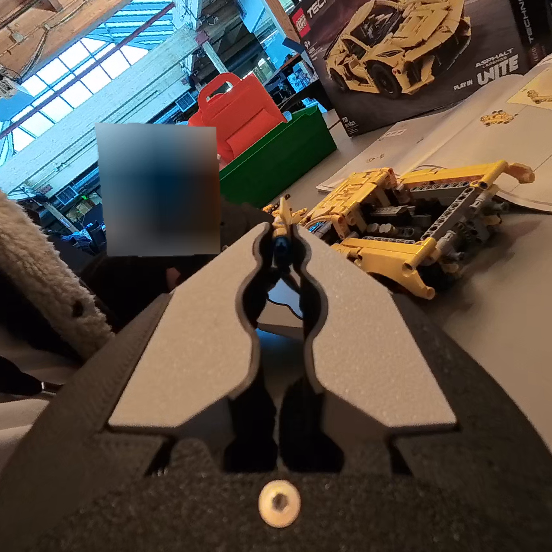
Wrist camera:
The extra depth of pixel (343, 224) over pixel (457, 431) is 221 millimetres.
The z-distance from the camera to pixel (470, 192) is 230 millimetres.
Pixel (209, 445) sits 71 millimetres from the camera.
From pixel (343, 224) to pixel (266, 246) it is 175 millimetres.
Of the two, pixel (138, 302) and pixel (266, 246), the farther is pixel (138, 302).
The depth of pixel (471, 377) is 72 millimetres.
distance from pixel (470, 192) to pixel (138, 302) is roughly 295 millimetres
